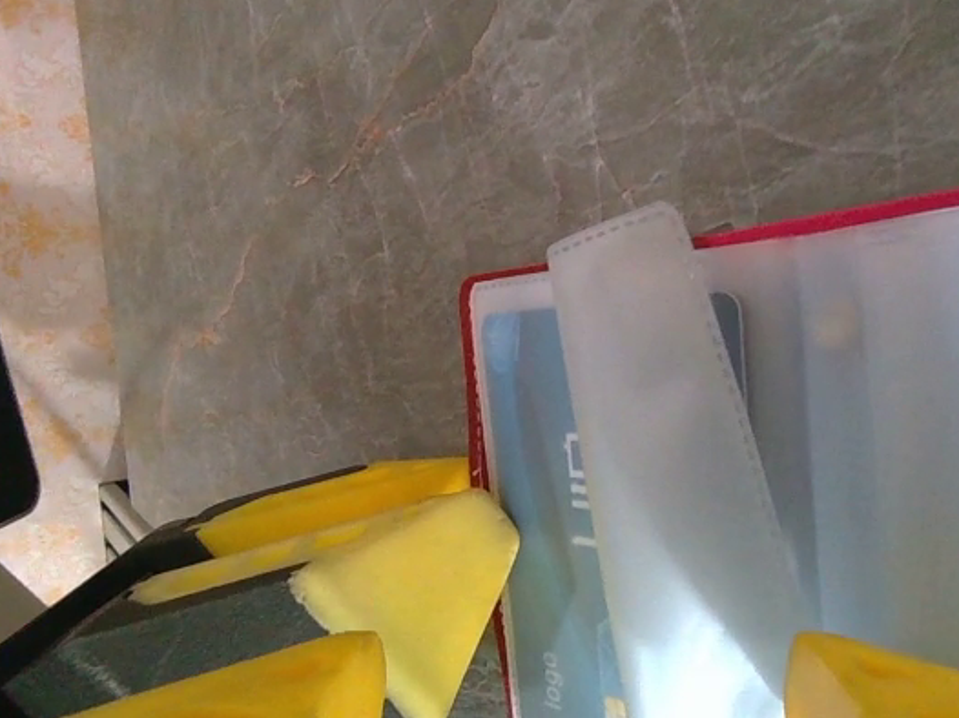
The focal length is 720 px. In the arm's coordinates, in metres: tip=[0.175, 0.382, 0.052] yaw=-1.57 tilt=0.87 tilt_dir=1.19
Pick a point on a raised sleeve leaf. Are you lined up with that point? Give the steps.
Raised sleeve leaf: at (670, 516)
Going straight down, the gripper lands at: (650, 636)
Error right in the image ≈ 0.000 m
Error up in the image ≈ 0.017 m
Image right, in the arm's axes = (cos(yaw), sin(yaw)) = (cos(-1.57), sin(-1.57)) = (0.001, -1.000)
Image up, in the arm's axes = (-sin(yaw), cos(yaw)) = (1.000, 0.001)
Move = error right × image right + error up × image up = 0.000 × (0.001, -1.000) + 0.017 × (1.000, 0.001) = (0.017, 0.000) m
Goal = tip + move = (0.175, 0.382) + (0.017, 0.000) = (0.192, 0.382) m
Distance to move = √(0.017² + 0.000²) = 0.017 m
Lined up (within 0.02 m)? 0.017 < 0.02, so yes
